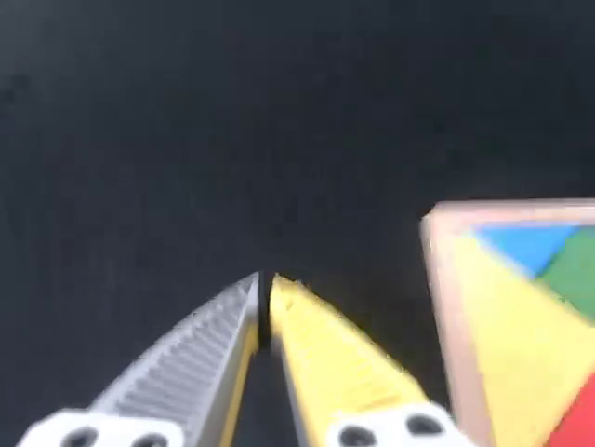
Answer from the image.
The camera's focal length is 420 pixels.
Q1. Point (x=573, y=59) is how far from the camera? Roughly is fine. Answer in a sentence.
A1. Point (x=573, y=59) appears at a camera distance of 20 cm.

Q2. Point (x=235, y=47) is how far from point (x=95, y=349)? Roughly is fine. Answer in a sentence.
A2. The distance of point (x=95, y=349) from point (x=235, y=47) is about 16 cm.

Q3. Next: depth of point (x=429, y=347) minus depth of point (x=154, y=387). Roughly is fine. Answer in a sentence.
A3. The additional distance from the camera to point (x=429, y=347), beyond point (x=154, y=387), is 8 cm.

